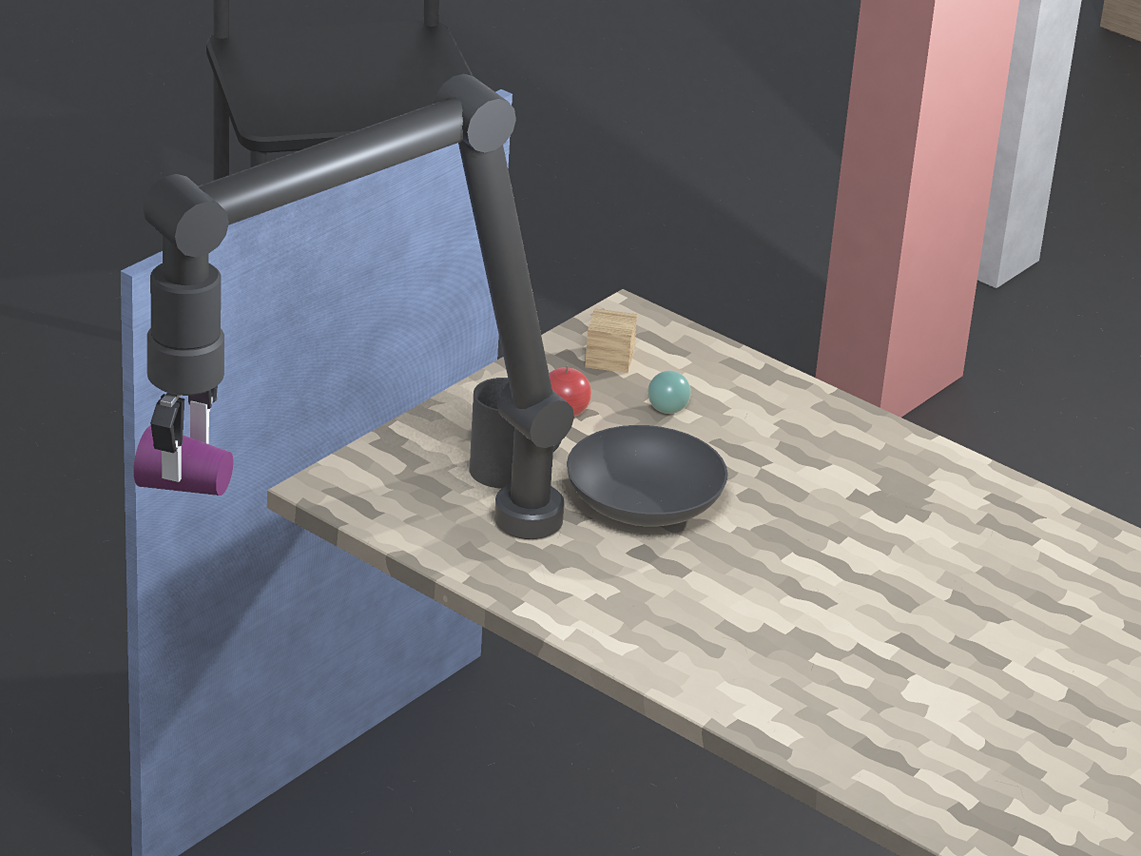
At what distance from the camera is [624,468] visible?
386.2 cm

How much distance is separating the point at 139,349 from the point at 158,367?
0.564 meters

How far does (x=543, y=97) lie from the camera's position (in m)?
6.400

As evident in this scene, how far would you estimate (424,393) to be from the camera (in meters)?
4.381

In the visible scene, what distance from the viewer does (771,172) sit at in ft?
20.283

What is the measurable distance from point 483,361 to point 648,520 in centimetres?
80.6

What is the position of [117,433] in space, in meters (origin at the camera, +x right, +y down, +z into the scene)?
(-0.764, 0.009, 5.244)

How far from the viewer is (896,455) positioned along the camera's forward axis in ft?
12.940

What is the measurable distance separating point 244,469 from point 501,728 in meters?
0.726

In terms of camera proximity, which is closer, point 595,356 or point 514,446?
point 514,446

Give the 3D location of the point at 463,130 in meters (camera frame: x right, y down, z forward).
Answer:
(-0.116, -0.322, 3.368)

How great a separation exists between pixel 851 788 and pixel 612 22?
358.9cm

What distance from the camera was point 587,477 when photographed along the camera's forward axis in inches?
150.62

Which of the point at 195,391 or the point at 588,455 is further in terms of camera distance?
the point at 588,455

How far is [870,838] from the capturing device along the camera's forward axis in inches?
131.75

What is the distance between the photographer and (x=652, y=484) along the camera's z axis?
3846 mm

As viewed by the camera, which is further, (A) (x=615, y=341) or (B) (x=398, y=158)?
(A) (x=615, y=341)
